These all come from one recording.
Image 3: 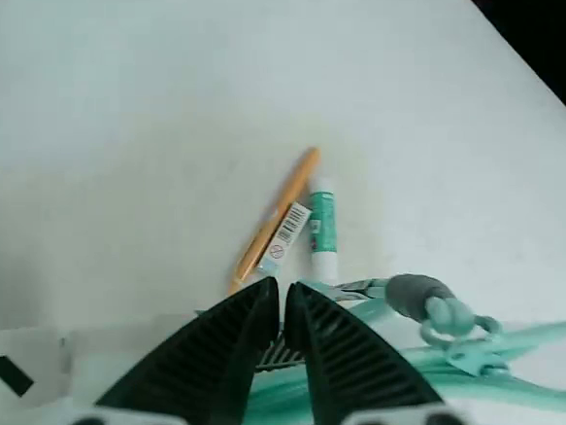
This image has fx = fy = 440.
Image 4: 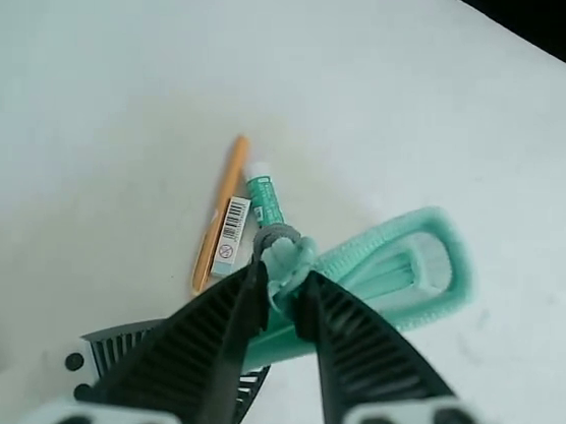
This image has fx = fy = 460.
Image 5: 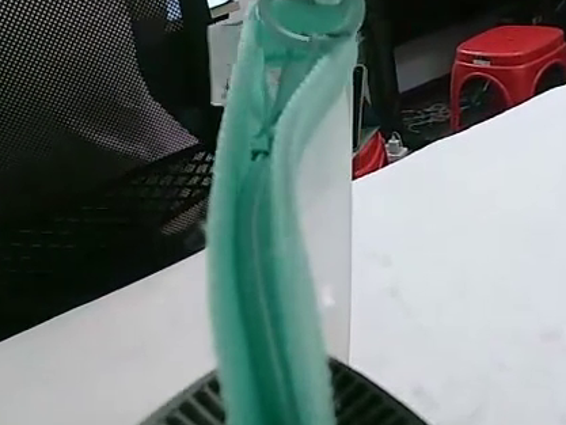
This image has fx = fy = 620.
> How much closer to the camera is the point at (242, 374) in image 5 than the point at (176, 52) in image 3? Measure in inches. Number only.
10.9
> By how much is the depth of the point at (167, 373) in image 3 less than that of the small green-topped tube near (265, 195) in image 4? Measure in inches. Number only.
10.0
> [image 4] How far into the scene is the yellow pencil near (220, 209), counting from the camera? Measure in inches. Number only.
13.7
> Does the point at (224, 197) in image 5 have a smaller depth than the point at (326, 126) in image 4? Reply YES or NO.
YES
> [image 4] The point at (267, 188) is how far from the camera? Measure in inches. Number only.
13.7
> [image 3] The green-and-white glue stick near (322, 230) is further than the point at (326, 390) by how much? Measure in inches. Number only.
9.8
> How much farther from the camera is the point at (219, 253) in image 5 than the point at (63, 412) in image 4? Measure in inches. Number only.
1.3
